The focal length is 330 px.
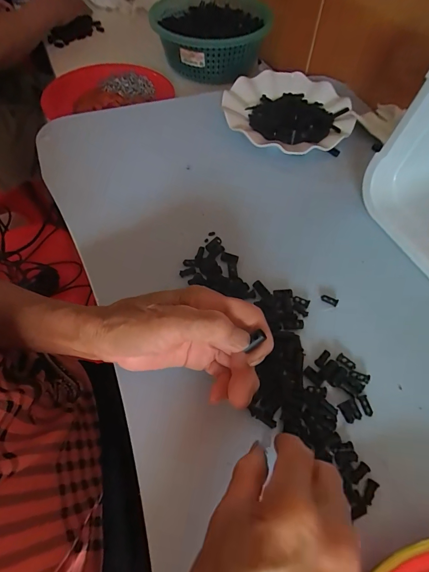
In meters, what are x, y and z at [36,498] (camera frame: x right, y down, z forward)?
(-0.148, 0.176, 0.277)

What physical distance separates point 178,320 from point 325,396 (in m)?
0.149

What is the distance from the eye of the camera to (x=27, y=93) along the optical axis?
88.0 centimetres

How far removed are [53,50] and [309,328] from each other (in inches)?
34.76

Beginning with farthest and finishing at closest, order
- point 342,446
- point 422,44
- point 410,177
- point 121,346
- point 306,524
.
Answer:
point 422,44 > point 410,177 > point 342,446 > point 121,346 > point 306,524

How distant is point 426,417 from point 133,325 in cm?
24.7

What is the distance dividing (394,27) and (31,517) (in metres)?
0.781

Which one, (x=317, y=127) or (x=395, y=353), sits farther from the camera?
(x=317, y=127)

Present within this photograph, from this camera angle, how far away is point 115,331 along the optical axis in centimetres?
21.8

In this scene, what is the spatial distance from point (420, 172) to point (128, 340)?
376 mm

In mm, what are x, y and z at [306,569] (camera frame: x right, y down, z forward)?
(39, 122, 143)

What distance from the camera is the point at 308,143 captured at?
43.2 cm

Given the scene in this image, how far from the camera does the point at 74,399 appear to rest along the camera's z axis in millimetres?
365

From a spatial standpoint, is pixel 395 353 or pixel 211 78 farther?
pixel 211 78

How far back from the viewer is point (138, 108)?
0.498 meters

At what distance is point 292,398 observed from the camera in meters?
0.276

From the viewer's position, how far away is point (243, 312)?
233mm

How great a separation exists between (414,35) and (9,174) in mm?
853

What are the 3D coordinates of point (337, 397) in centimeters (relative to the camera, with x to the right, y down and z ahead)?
(10.2, 9.2, 27.5)

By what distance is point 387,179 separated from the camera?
36.7cm

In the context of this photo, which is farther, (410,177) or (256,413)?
(410,177)

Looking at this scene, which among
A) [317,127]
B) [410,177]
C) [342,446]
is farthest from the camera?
[317,127]

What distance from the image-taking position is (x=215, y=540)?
0.167 meters
